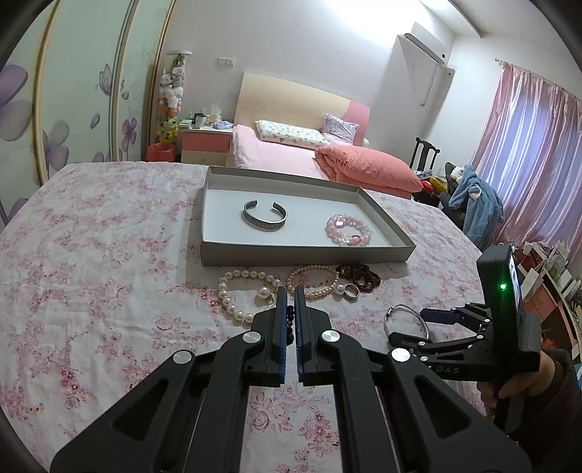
ok so the surface at (107, 173) and the surface at (305, 257), which one is further away from the camera in this shot
a. the surface at (107, 173)
b. the surface at (305, 257)
a
Does the camera see the surface at (255, 208) at a greater distance than the surface at (281, 89)?
a. Yes
b. No
b
Tell me the distance from the camera to the surface at (365, 171).
a. 2150 millimeters
b. 778 millimeters
c. 468 millimeters
d. 1293 millimeters
d
Using depth, how far is the surface at (281, 89) from the surface at (460, 259)?
a. 508 millimeters
b. 1040 millimeters
c. 2129 millimeters
d. 248 millimeters
c
How far does the camera sit from the surface at (228, 326)?
a. 186 millimeters
b. 774 millimeters
c. 379 millimeters
d. 91 millimeters
a
What's the 3D distance the surface at (365, 171) to the surface at (255, 208)?
a. 1130 millimeters
b. 1772 millimeters
a
